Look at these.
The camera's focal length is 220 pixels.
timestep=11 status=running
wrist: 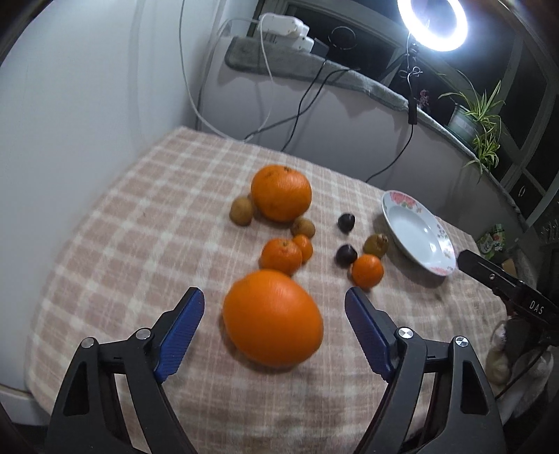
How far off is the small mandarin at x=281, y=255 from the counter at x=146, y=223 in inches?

5.7 in

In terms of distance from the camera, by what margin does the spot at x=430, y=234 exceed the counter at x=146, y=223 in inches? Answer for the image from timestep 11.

5.1 in

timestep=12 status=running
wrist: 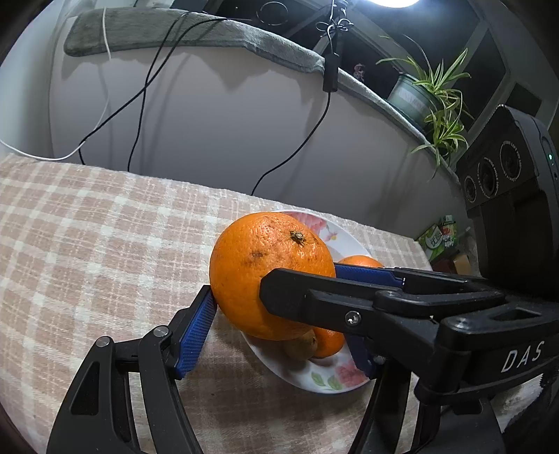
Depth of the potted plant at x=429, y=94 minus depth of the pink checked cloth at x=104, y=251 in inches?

7.7 in

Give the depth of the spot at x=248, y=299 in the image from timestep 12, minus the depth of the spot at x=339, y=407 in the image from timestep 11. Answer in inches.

-1.6 in

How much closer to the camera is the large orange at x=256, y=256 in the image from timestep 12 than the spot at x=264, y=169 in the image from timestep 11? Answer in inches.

5.8 in

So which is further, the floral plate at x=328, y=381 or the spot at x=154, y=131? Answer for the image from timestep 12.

the spot at x=154, y=131

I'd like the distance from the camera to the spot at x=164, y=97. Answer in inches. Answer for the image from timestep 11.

10.9 in

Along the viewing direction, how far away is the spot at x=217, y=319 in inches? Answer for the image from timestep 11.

6.4 in

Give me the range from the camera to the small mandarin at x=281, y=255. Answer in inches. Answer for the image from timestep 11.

7.6 in

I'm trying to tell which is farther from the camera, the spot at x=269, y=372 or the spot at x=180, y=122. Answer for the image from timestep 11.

the spot at x=180, y=122

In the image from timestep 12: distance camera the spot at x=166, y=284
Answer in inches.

5.9 in

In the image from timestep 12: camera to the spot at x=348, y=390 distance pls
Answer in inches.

4.7 in

